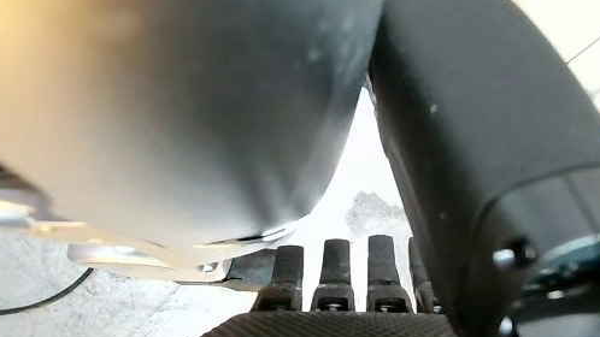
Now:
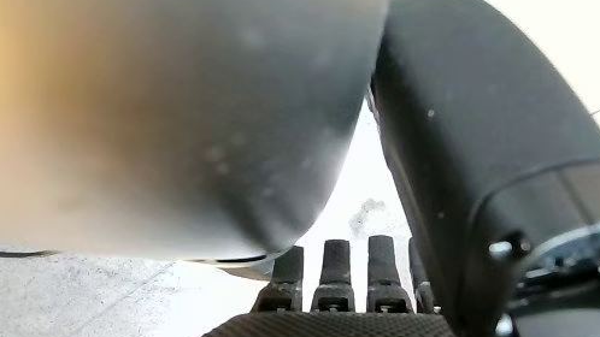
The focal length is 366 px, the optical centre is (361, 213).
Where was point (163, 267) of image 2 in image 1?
[166, 296]
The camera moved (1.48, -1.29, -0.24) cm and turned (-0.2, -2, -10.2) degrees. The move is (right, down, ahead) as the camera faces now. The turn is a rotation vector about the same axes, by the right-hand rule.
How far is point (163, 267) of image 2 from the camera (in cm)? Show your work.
In image 1: (166, 296)
Lens distortion: small
Corrected for the turn = (166, 296) rotated by (0.2, 2, 10.2) degrees = (171, 259)
Disparity in x = 171 - 163 = 8 px, too small to triangulate
Depth by eye ≈ 60.2 cm
